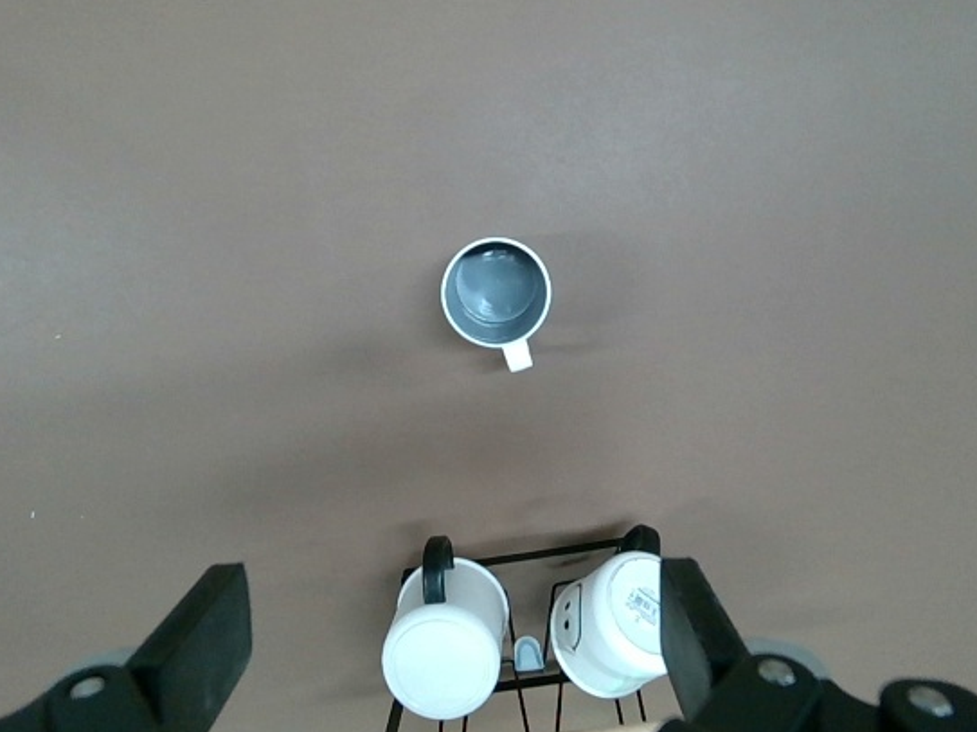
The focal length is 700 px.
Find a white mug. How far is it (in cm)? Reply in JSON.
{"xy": [443, 644], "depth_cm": 51.2}
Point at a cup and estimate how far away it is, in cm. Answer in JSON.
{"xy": [493, 288], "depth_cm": 61.1}
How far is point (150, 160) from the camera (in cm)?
61.0
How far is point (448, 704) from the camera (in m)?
0.52
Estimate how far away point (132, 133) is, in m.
0.61
